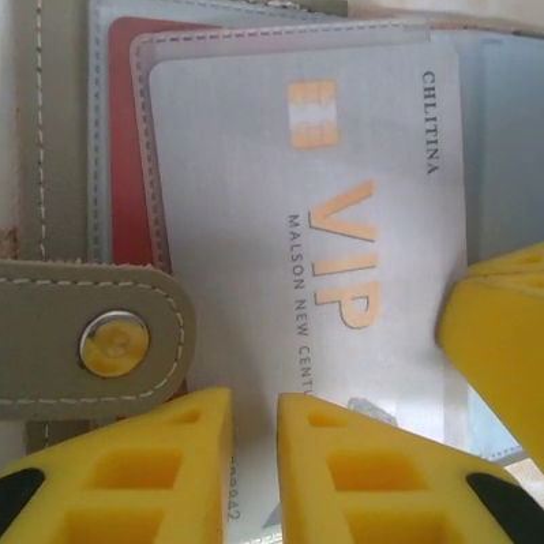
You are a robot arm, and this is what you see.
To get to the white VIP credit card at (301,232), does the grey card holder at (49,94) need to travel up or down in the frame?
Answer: down
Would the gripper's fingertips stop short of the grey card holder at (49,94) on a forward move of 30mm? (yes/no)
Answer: no
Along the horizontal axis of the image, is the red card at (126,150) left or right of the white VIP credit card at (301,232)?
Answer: left
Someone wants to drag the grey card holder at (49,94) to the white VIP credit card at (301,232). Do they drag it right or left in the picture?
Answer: right
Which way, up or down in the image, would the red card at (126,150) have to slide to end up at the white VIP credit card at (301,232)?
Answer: down
